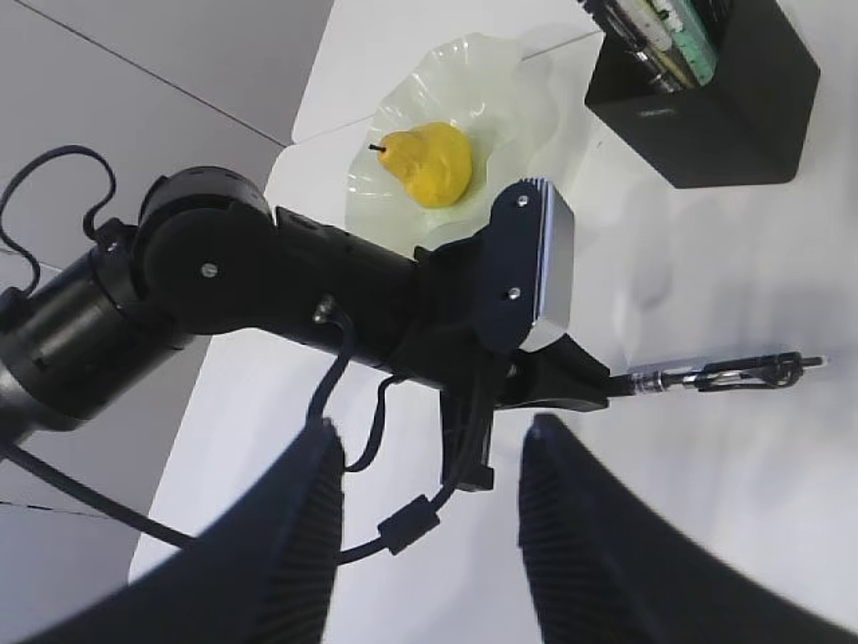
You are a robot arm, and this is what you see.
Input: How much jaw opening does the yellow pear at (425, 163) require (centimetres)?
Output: About 7.0 centimetres
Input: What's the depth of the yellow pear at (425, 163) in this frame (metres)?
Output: About 0.549 metres
